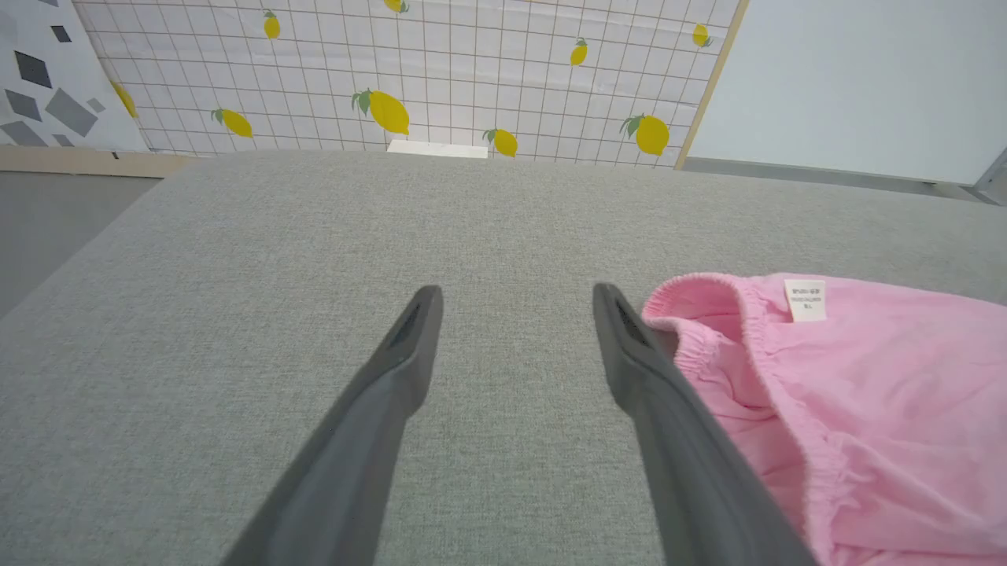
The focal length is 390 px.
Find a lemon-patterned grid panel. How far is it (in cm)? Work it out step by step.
Location: (440, 71)
Endpoints: (119, 83), (708, 83)
Span in pixels = 708 − 119 = 589 px
True span ≈ 113.9 cm
Distance from the camera = focal length × true span / span in pixels = 390 × 113.9 / 589 = 75.4 cm
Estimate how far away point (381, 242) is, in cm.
26.2
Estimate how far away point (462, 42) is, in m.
0.691
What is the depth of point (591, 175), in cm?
35.7
